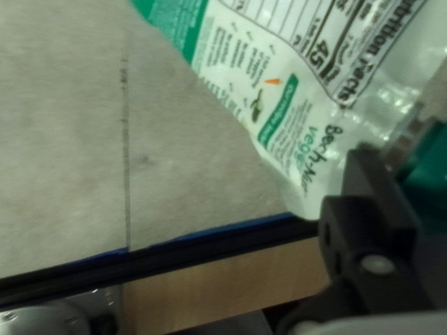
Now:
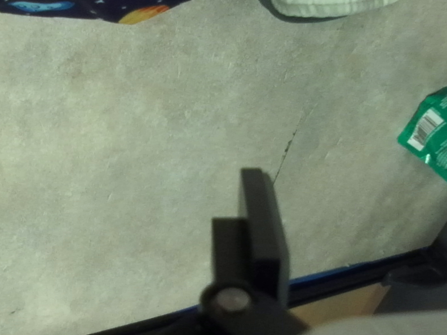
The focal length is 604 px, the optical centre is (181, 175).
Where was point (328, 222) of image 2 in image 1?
[241, 160]
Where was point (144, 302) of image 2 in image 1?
[11, 255]
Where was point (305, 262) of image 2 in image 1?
[230, 207]
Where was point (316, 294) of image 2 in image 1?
[253, 242]
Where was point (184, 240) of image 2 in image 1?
[27, 190]
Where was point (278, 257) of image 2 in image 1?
on the gripper
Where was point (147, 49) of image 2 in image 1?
out of view
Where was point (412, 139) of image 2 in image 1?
hidden
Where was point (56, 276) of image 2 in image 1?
out of view
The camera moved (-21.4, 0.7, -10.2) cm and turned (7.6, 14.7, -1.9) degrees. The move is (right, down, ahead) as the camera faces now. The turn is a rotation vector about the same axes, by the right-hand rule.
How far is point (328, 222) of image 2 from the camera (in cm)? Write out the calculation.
Match in image 1: (241, 160)
Lens distortion: small
Without the rotation = (241, 160) rotated by (-7.6, -14.7, 1.9) degrees = (84, 240)
Shift in x = 84 − 328 = -244 px
Pixels from centre = 84 − 181 = -97 px
Depth = (focal length × move right − pixels from centre × move ahead) / shift = (604 × (-21.4) − (-97) × (-10.2)) / (-244) = (-12925.6 − 989.4) / (-244) = -13915 / (-244) = 57.0 cm
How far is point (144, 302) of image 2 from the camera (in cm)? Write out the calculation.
Match in image 1: (11, 255)
Lens distortion: small
Without the rotation = (11, 255) rotated by (-7.6, -14.7, 1.9) degrees = (-186, 344)
Shift in x = -186 − 144 = -330 px
Pixels from centre = -186 − 181 = -367 px
Depth = (focal length × move right − pixels from centre × move ahead) / shift = (604 × (-21.4) − (-367) × (-10.2)) / (-330) = (-12925.6 − 3743.4) / (-330) = -16669 / (-330) = 50.5 cm
